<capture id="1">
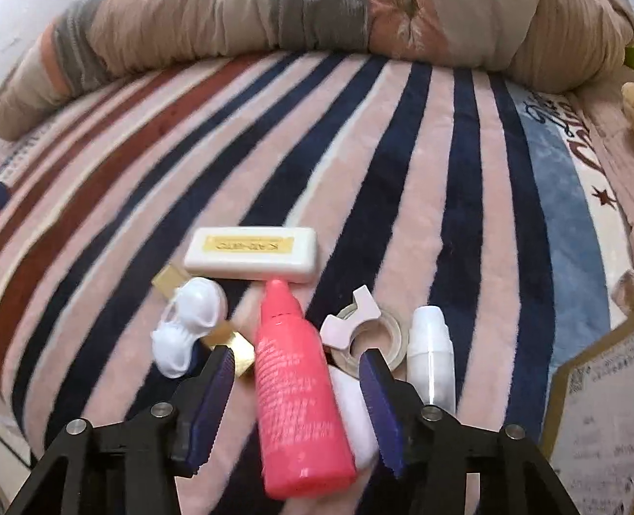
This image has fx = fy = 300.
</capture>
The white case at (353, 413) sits 121 millimetres from the camera.
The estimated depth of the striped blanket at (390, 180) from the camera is 227 millimetres.
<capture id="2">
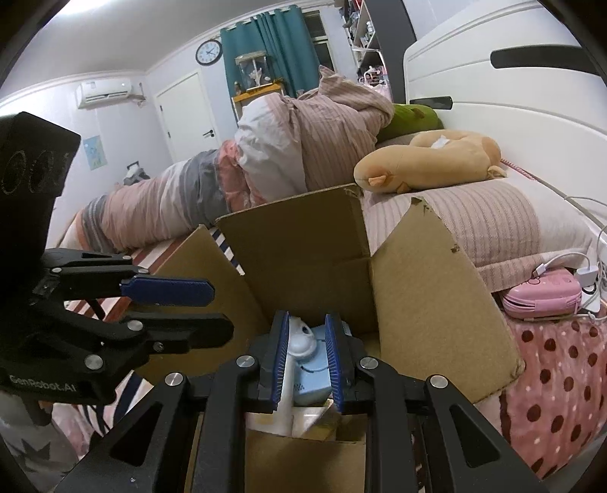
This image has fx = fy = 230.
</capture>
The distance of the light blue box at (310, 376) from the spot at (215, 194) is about 596 millimetres.
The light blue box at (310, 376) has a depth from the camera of 201 millimetres.
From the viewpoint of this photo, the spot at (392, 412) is 54 millimetres away.
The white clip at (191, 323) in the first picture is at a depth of 137 millimetres.
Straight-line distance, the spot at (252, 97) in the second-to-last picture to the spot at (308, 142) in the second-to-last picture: 143 millimetres.
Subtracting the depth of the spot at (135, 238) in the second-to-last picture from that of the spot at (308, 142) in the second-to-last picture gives 53 millimetres.
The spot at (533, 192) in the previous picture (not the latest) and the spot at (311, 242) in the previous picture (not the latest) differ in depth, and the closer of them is the spot at (311, 242) in the previous picture (not the latest).
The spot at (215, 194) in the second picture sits 641 millimetres from the camera.
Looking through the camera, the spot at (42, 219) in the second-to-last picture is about 245 millimetres away.
